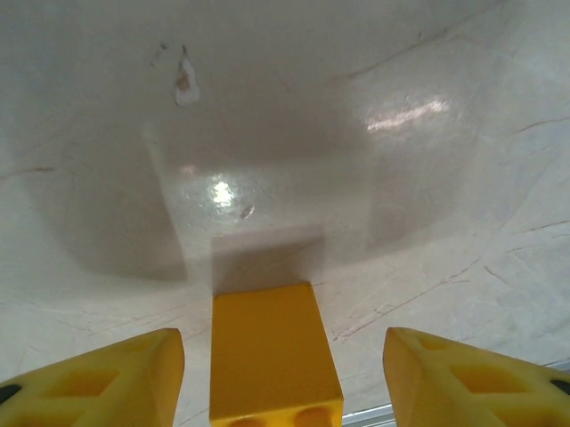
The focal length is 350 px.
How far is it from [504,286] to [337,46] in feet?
0.352

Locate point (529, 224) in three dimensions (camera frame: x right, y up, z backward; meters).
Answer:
(0.079, -0.003, -0.110)

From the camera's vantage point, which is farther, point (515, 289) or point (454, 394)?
point (515, 289)

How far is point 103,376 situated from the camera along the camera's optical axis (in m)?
0.070

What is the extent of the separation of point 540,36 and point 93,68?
9.6 cm

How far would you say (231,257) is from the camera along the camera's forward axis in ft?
0.332

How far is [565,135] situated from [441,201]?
36 mm

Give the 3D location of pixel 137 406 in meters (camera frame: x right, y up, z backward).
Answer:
(-0.027, -0.036, -0.066)

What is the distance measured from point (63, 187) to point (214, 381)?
5.9 cm

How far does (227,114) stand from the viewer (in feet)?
0.255

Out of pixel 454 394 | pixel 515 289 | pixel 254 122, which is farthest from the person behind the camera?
pixel 515 289

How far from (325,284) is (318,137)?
51 millimetres

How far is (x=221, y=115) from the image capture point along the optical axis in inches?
3.06

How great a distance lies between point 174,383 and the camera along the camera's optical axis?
0.284ft

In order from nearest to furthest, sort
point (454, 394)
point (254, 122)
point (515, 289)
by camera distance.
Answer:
point (454, 394) < point (254, 122) < point (515, 289)

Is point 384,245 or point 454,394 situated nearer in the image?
point 454,394

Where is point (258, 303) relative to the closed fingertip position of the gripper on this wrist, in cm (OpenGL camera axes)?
(-0.7, 0.8, -1.2)

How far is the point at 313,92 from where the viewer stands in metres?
0.078

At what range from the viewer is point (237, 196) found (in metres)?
0.090

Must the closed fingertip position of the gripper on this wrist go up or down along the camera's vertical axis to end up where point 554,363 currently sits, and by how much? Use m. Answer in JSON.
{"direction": "down", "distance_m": 0.037}

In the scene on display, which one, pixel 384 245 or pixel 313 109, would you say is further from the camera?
pixel 384 245

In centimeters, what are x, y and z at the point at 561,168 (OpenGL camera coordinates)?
(8.0, 1.3, -9.9)

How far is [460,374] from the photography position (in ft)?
0.225

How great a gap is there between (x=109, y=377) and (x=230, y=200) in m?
0.047

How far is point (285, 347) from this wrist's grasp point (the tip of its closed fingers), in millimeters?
1

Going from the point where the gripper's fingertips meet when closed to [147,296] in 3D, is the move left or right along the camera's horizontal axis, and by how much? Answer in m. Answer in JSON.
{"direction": "left", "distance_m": 0.041}

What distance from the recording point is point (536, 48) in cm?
7.8
